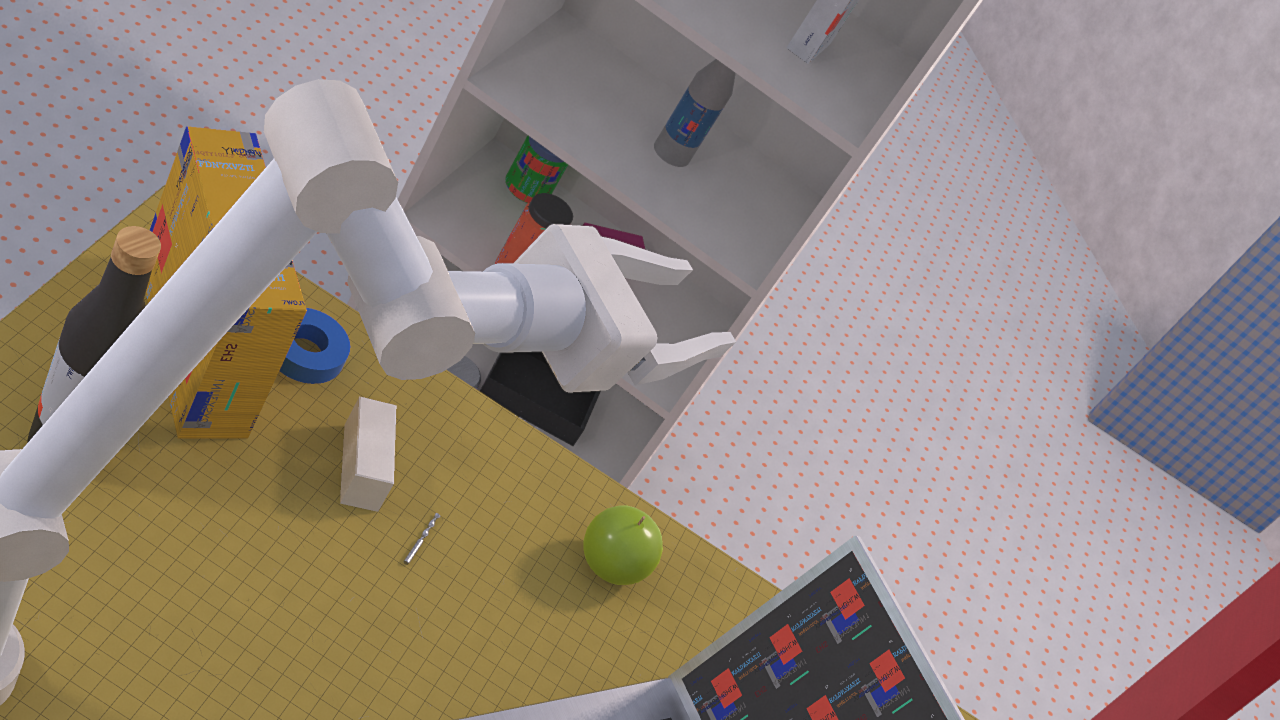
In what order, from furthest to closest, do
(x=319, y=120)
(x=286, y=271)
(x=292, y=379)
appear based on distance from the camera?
(x=292, y=379) → (x=286, y=271) → (x=319, y=120)

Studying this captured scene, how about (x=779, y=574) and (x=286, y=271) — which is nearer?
(x=286, y=271)

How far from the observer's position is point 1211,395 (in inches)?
136.30

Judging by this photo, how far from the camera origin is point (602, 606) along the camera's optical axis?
144.3 centimetres

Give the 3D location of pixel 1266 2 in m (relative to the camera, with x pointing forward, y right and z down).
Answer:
(3.681, 1.361, -0.777)

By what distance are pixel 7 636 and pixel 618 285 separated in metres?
0.469

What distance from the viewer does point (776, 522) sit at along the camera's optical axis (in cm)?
297.4

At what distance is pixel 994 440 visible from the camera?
3.412 metres

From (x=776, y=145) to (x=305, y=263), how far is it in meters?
0.838

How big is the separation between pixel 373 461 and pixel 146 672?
10.14 inches

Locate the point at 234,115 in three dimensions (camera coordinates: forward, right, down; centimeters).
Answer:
(304.6, -72.9, -44.0)

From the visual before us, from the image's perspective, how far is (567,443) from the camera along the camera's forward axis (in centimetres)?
285.2

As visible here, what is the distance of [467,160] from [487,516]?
140.2 cm

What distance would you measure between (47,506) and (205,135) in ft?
1.478

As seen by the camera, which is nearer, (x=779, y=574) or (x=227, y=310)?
(x=227, y=310)

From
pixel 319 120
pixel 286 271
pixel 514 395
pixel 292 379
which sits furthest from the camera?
pixel 514 395

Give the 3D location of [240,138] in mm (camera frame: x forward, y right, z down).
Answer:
(1382, -326, -181)

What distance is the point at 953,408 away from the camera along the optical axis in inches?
134.70

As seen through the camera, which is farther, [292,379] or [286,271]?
[292,379]

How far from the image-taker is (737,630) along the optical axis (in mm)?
1380

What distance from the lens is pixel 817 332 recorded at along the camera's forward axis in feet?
11.114

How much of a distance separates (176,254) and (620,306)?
50.3 centimetres

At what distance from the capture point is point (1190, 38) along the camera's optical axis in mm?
3858
